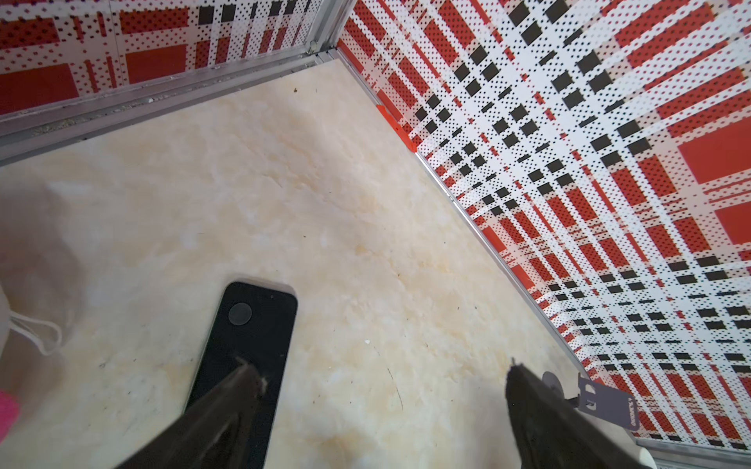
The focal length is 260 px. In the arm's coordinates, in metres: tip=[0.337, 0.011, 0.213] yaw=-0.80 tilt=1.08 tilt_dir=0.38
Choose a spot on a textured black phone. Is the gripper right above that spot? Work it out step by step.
Textured black phone: pixel (254, 323)
Spot straight below the gripper: (245, 384)
Offset right in the image: about -0.005 m, ignoring height (the point only appears right of the landing spot because of the viewpoint)
Offset up in the image: about 0.048 m
Image right, in the arm's axes = (cos(yaw), sin(yaw)) = (cos(-0.80), sin(-0.80)) = (0.697, -0.717)
Image up, in the arm's axes = (-sin(yaw), cos(yaw)) = (0.717, 0.697)
Move = offset right * image right + offset up * image up = -0.005 * (0.697, -0.717) + 0.048 * (0.717, 0.697) = (0.031, 0.037) m
Goal = tip + move = (0.337, 0.011) + (0.031, 0.037) = (0.368, 0.048) m
Distance to move = sqrt(0.031^2 + 0.037^2) = 0.048 m
Lined up (within 0.02 m)? 0.048 >= 0.02, so no
